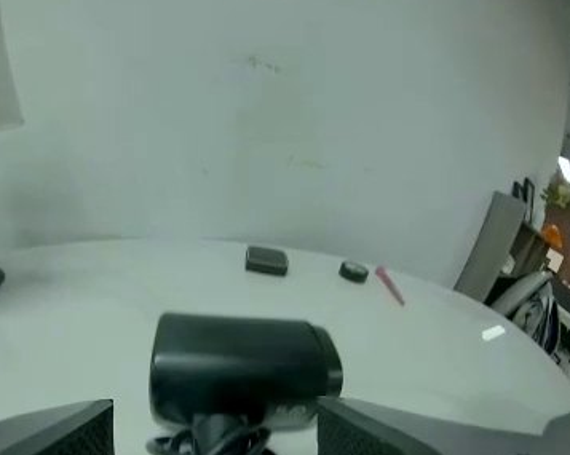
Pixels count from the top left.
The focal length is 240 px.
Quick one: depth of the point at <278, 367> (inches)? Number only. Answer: 5
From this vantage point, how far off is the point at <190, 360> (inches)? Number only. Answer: 4
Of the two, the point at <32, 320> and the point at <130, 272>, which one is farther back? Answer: point at <130, 272>
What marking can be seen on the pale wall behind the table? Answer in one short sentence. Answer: The wall has a few faint scuffs and smudges.
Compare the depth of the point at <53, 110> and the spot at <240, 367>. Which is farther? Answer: point at <53, 110>
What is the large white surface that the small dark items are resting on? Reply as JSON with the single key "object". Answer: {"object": "table"}
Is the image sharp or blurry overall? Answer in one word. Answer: Blurry
